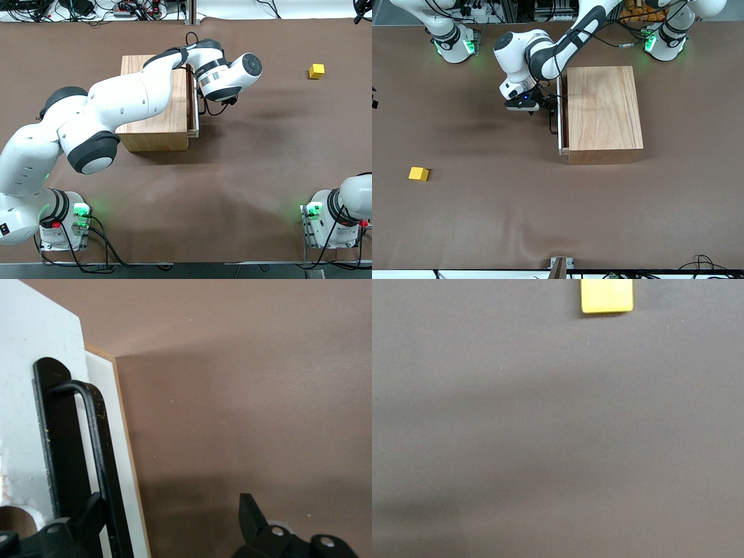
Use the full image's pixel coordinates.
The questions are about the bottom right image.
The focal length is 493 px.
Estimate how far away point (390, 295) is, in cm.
53.6
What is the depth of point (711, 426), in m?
0.559
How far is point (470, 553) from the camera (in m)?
0.616
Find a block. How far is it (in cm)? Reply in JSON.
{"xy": [608, 285], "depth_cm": 49.0}
